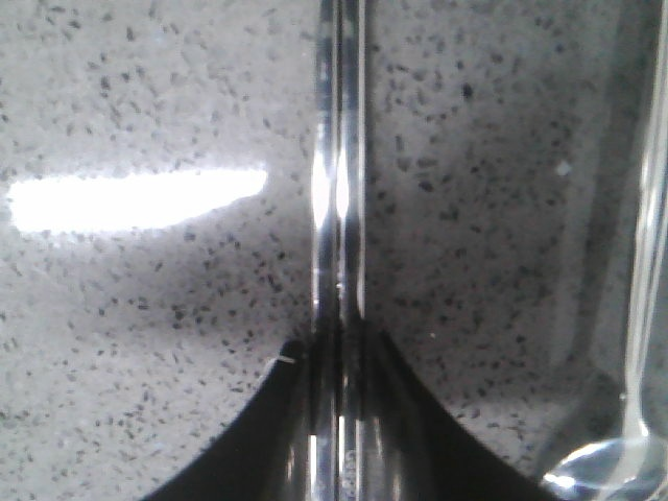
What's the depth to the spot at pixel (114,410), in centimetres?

About 12.9 centimetres.

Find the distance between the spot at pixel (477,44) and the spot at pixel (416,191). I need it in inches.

About 1.2 inches.

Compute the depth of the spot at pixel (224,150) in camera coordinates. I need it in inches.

About 4.3 inches.

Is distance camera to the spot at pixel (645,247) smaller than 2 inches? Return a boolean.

False

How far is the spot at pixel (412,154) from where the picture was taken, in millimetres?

About 110 millimetres.

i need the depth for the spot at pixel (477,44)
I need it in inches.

About 4.1 inches.

